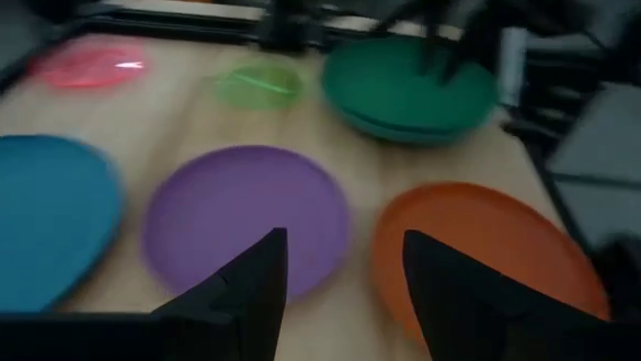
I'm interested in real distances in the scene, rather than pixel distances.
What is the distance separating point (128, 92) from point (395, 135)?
38.9 centimetres

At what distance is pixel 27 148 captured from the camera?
0.405m

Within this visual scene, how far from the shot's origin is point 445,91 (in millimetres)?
545

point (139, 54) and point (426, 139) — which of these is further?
point (139, 54)

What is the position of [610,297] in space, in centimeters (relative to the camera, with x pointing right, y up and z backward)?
(26.4, -10.7, -31.7)

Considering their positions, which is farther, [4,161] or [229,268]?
[4,161]

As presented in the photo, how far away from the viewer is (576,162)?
6.366 feet

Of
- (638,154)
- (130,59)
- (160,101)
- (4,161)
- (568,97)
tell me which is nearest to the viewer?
(4,161)

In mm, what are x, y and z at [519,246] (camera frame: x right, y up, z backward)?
(198, -65, -349)

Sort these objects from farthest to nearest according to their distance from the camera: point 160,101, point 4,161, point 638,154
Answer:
1. point 638,154
2. point 160,101
3. point 4,161

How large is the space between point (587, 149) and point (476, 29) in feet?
7.319

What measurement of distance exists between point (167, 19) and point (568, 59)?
0.755m

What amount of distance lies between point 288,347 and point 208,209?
0.539 ft

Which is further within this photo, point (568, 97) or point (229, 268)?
point (568, 97)

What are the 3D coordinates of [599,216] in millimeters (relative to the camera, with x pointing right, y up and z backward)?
(1323, -172, -1663)

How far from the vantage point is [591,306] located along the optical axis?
0.299 m

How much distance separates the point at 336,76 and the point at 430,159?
0.193 m

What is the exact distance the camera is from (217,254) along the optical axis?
0.331m

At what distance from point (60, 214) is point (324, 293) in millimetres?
271

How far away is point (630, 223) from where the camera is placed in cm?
164.8

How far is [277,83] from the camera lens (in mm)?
561

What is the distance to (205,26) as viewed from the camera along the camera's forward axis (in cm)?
67.2

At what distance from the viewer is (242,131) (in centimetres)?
47.2
